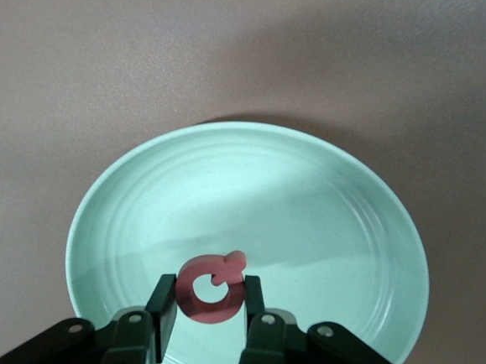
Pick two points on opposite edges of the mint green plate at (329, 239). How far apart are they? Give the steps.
Actual span ≈ 17.9 cm
Edge pixels: (76, 212), (424, 256)
Apparent span = √((424 - 76)² + (256 - 212)²) = 351 px
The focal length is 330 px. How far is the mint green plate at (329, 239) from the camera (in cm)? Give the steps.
Distance from the camera = focal length × actual span / apparent span = 330 × 17.9 / 351 = 16.8 cm
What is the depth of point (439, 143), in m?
0.167
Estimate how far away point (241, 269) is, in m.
0.145
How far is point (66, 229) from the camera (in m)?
0.210
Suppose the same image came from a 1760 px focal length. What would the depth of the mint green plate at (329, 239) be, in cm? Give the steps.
Distance from the camera = focal length × actual span / apparent span = 1760 × 17.9 / 351 = 89.8 cm
